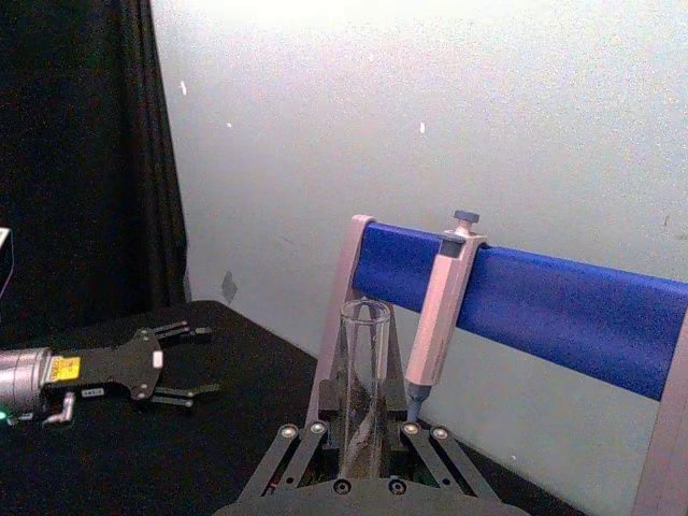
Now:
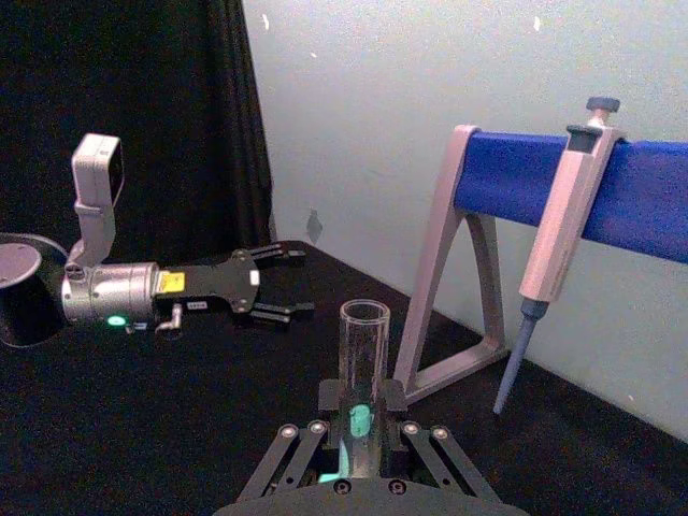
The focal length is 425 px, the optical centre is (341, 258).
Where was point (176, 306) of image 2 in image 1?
[69, 396]
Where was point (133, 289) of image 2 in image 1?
[19, 380]
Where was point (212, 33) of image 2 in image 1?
[127, 94]
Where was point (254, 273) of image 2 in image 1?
[157, 354]
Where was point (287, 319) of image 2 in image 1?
[190, 403]
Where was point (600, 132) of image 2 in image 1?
[464, 241]
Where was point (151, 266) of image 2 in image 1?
[41, 352]
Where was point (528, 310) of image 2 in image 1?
[414, 393]
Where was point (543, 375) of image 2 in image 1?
hidden
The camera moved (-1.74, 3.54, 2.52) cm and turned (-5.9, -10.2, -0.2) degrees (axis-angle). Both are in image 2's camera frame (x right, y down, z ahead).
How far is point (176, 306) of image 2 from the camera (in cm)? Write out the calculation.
Match in image 1: (69, 396)
Lens distortion: small
Corrected for the turn = (69, 396) rotated by (5.9, 10.2, 0.2) degrees = (171, 338)
Shift in y = 338 − 306 = 32 px
Pixels from centre = 338 − 258 = 80 px
Depth = (focal length × move down − pixels from centre × move ahead) / shift = (425 × 3.54 − 80 × 2.52) / 32 = (1504.5 − 201.6) / 32 = 1302.9 / 32 = 40.7 cm
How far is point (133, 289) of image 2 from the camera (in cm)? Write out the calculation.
Match in image 1: (19, 380)
Lens distortion: small
Corrected for the turn = (19, 380) rotated by (5.9, 10.2, 0.2) degrees = (130, 323)
Shift in y = 323 − 289 = 34 px
Pixels from centre = 323 − 258 = 65 px
Depth = (focal length × move down − pixels from centre × move ahead) / shift = (425 × 3.54 − 65 × 2.52) / 34 = (1504.5 − 163.8) / 34 = 1340.7 / 34 = 39.4 cm
